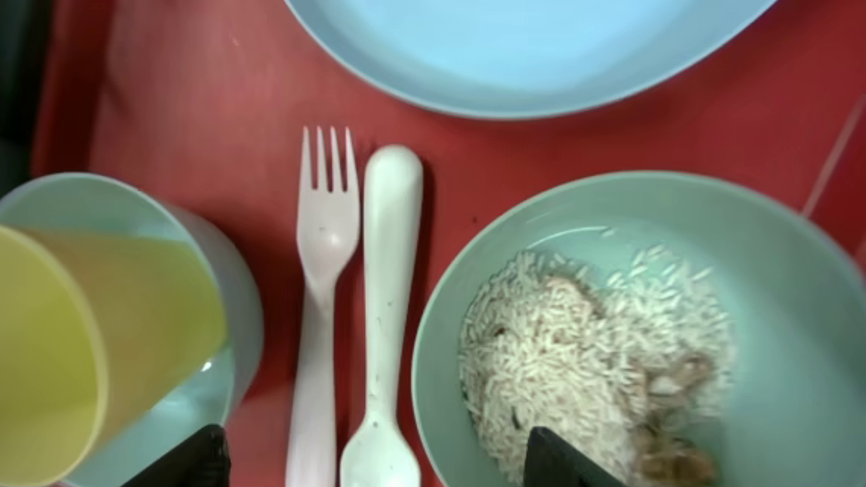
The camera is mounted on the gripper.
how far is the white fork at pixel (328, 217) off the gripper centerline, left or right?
Left 1.9cm
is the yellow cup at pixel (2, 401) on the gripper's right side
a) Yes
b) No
b
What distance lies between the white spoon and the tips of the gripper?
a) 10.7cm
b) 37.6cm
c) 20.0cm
a
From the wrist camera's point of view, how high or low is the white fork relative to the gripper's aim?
Up 1.1cm
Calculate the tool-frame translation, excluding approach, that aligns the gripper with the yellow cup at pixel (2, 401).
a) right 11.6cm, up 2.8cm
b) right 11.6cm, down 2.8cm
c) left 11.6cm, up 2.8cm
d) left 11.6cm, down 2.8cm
d
